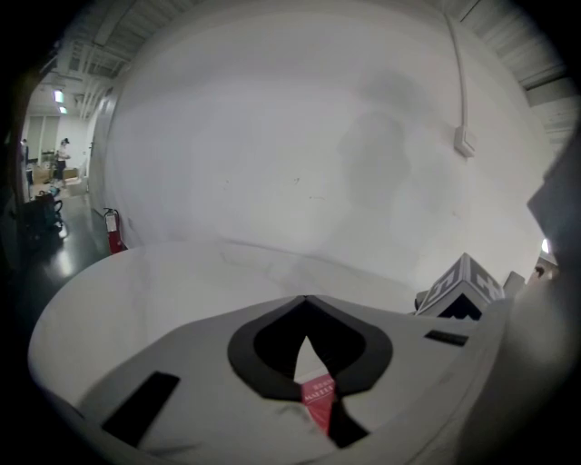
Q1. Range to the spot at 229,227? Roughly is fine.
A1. 46 cm.

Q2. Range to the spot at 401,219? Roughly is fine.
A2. 37 cm.

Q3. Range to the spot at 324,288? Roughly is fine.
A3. 30 cm.

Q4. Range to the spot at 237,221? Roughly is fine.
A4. 45 cm.

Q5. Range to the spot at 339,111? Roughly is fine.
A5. 32 cm.

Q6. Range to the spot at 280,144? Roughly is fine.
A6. 37 cm.

